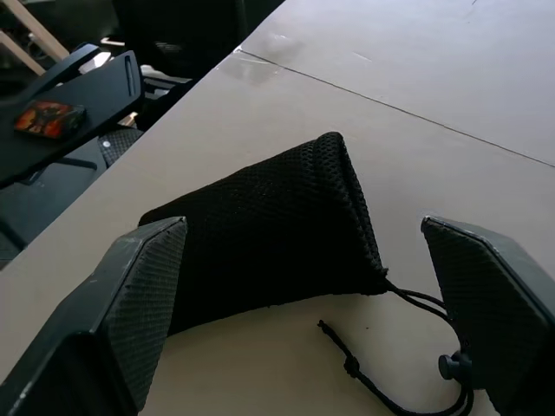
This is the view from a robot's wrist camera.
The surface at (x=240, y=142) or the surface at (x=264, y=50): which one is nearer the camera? The surface at (x=240, y=142)
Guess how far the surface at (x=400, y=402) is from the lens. 0.145 meters
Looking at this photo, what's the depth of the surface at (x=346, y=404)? 0.153 meters
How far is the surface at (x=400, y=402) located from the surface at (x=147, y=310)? 0.124 meters
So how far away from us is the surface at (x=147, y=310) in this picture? 0.073 meters
